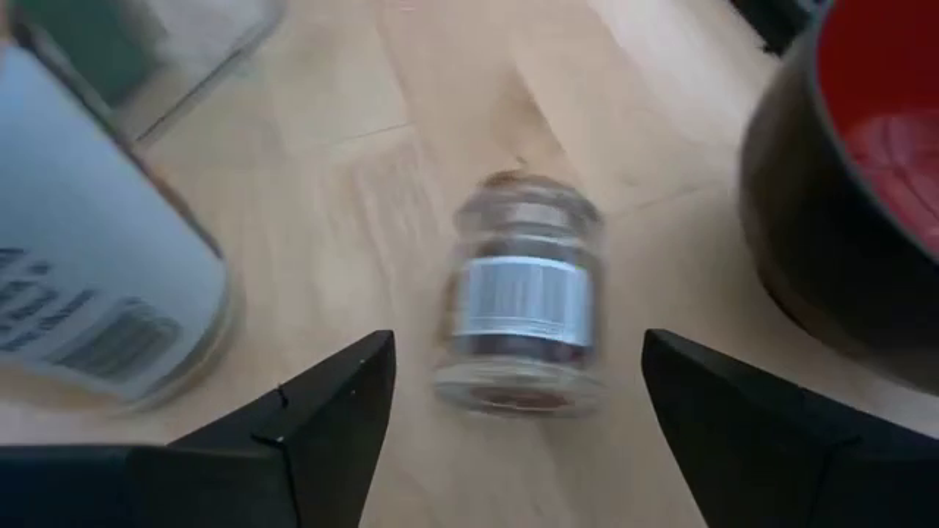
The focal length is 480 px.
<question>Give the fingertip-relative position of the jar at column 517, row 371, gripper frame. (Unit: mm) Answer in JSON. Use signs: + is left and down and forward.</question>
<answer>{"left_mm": 0, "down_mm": 5, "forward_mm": -2}</answer>
